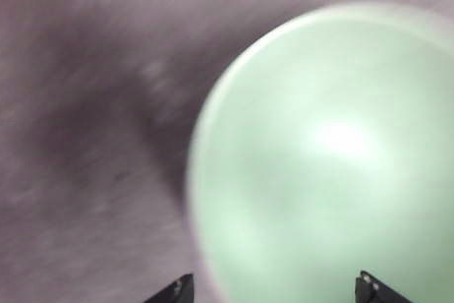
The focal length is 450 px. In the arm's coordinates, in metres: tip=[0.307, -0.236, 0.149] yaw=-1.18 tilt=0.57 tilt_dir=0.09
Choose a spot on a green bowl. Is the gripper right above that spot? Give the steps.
Green bowl: at (368, 140)
Spot straight below the gripper: (234, 284)
Gap right in the picture: about 0.072 m
Gap up in the picture: about 0.080 m
Picture right, in the arm's axes = (cos(yaw), sin(yaw)) = (cos(-1.18), sin(-1.18)) = (0.381, -0.925)
Picture up, in the arm's axes = (-sin(yaw), cos(yaw)) = (0.925, 0.381)
Move = gap right * picture right + gap up * picture up = 0.072 * (0.381, -0.925) + 0.080 * (0.925, 0.381) = (0.101, -0.036) m
New position = tip + move = (0.307, -0.236) + (0.101, -0.036) = (0.408, -0.272) m
Length of the move = sqrt(0.101^2 + (-0.036)^2) = 0.107 m
Lined up (within 0.02 m)? 0.107 >= 0.02, so no
